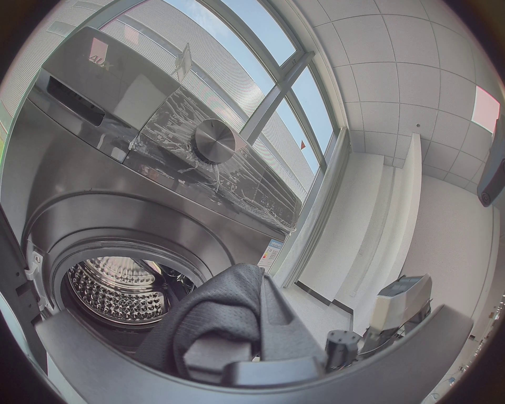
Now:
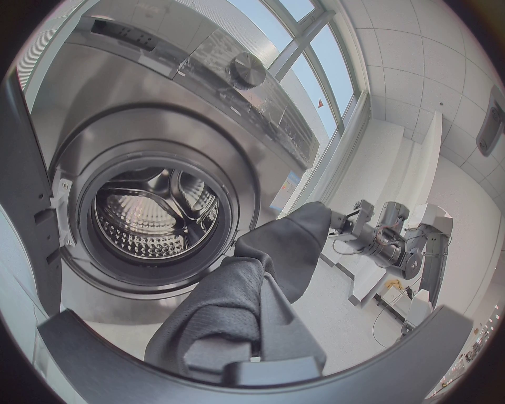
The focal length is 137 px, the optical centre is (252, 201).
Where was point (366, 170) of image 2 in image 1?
[352, 203]
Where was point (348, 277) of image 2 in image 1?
[346, 312]
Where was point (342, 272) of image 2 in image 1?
[340, 308]
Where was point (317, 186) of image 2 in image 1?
[304, 226]
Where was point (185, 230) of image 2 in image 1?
[165, 287]
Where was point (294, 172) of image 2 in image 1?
[275, 240]
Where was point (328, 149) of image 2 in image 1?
[313, 187]
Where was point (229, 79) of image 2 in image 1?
[190, 158]
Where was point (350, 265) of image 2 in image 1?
[347, 300]
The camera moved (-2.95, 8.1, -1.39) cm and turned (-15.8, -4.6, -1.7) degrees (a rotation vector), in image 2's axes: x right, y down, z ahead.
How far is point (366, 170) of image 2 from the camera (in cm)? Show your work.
In image 1: (352, 203)
Lens distortion: too large to triangulate
Estimated depth ~ 185.2 cm
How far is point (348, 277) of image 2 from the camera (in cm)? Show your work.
In image 1: (346, 312)
Lens distortion: too large to triangulate
Estimated depth ~ 184.6 cm
